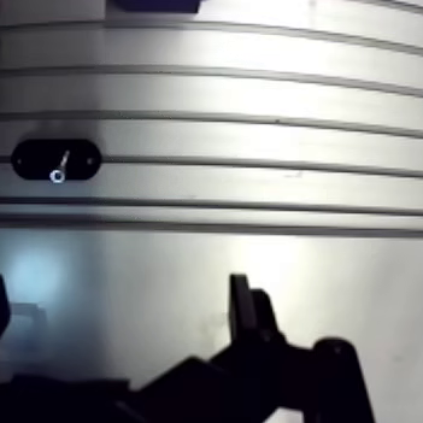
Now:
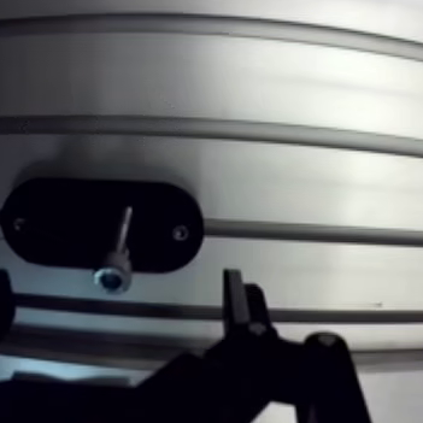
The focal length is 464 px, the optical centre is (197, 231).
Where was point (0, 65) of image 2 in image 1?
[10, 89]
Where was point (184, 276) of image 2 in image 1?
[93, 182]
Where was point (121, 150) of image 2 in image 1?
[65, 125]
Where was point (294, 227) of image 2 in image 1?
[146, 158]
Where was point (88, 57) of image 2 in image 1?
[50, 85]
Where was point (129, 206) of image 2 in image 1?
[67, 150]
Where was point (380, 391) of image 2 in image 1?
[206, 249]
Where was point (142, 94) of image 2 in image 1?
[73, 100]
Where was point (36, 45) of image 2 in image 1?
[26, 79]
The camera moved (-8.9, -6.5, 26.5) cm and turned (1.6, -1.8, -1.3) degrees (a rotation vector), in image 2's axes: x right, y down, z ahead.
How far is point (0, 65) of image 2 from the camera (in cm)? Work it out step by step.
Same point in image 1: (10, 89)
Lens distortion: too large to triangulate
Depth by eye ≈ 20.4 cm
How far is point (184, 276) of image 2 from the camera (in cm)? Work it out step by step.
Same point in image 1: (93, 182)
Lens distortion: small
Corrected for the turn = (93, 182) rotated by (-1.6, 1.8, 1.3) degrees = (109, 193)
Disparity in y = 193 − 276 = -83 px
Pixels from centre = 193 − 231 = -38 px
Depth = (focal length × move down − pixels from centre × move ahead) ÷ disparity = (464 × (-6.5) − (-38) × 26.5) ÷ (-83) = (-3016 − (-1007)) ÷ (-83) = -2009 ÷ (-83) = 24.2 cm
